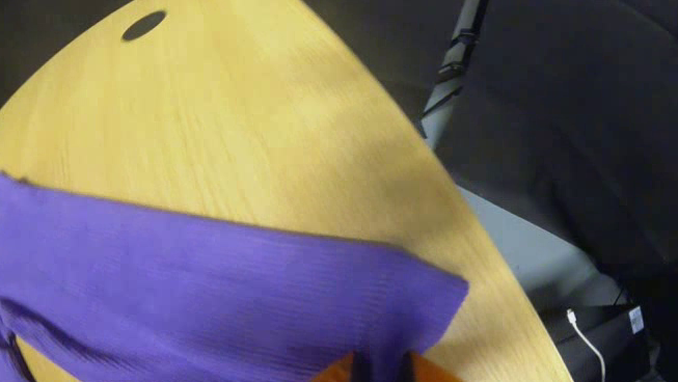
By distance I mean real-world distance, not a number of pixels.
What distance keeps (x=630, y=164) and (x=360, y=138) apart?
636 mm

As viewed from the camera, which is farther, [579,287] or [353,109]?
[579,287]

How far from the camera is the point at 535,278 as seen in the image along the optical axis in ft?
2.759

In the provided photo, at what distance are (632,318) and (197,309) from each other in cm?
65.5

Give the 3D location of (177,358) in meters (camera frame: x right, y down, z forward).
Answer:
(-0.083, 0.089, 0.131)

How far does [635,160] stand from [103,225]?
77.3cm

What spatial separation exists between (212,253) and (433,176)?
0.113 meters

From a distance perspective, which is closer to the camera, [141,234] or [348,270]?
[348,270]

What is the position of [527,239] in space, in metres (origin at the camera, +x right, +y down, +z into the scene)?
(0.579, 0.155, 0.900)

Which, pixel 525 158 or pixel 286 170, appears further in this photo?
pixel 525 158

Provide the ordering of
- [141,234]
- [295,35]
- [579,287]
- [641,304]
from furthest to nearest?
[579,287]
[641,304]
[295,35]
[141,234]

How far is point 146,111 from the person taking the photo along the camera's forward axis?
200mm

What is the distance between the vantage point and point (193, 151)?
0.583 feet

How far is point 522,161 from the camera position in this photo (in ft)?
2.487

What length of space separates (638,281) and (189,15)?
1127 mm

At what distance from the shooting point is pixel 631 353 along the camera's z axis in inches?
13.91

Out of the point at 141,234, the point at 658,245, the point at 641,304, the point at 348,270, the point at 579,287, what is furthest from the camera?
the point at 579,287

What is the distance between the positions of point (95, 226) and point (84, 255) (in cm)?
2.2

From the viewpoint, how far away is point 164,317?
0.463ft

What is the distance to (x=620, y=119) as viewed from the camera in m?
0.436

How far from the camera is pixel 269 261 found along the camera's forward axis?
0.146m

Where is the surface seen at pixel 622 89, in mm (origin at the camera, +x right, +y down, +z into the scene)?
(469, -222, 392)

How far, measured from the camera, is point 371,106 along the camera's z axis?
6.81 inches
